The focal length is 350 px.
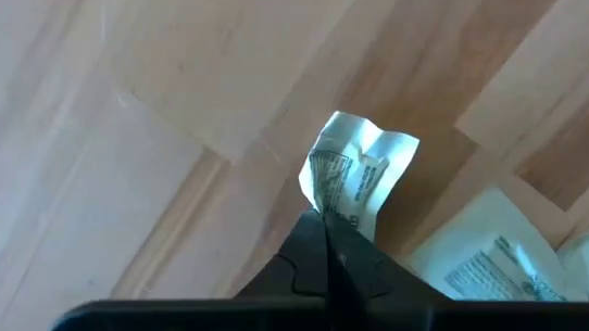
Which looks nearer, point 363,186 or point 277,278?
point 277,278

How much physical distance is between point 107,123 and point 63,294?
65 millimetres

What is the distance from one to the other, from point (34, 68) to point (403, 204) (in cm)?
12.1

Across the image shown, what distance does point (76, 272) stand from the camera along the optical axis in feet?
0.395

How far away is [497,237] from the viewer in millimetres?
105

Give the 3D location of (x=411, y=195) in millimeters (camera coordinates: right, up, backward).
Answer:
(35, -9, -107)

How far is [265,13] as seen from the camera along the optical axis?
0.099 m

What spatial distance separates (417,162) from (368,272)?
0.048 meters

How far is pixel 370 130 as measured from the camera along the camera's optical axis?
101 mm

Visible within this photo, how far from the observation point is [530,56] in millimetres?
96

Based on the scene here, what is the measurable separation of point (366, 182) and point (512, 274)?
0.053 metres

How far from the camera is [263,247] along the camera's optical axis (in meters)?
0.113

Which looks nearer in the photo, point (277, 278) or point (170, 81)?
point (277, 278)

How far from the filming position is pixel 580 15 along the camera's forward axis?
0.093 meters

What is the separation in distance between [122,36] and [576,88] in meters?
0.130

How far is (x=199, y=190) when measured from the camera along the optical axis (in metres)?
0.111

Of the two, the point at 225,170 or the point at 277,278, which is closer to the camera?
the point at 277,278

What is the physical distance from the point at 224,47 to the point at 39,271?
0.101 metres

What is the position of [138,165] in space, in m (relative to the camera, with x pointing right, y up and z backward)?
(-0.049, 0.000, -0.111)

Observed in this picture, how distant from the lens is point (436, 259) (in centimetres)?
10.9

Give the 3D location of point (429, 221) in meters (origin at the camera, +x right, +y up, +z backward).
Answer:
(0.041, -0.017, -0.108)
